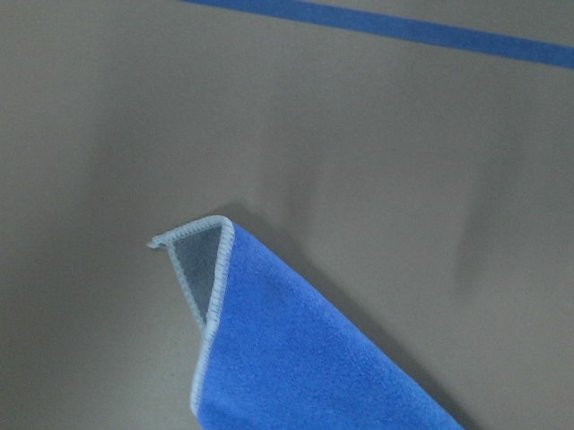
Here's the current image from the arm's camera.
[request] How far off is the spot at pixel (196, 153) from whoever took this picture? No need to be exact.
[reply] I'd say 9 in.
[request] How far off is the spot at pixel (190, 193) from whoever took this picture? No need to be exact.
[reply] I'd say 9 in.
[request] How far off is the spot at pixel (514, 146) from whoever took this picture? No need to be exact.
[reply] I'd say 8 in.
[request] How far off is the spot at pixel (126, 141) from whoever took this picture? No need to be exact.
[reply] I'd say 9 in.
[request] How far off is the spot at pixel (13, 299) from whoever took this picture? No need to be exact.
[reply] I'd say 10 in.
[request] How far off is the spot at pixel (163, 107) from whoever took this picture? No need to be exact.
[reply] I'd say 9 in.
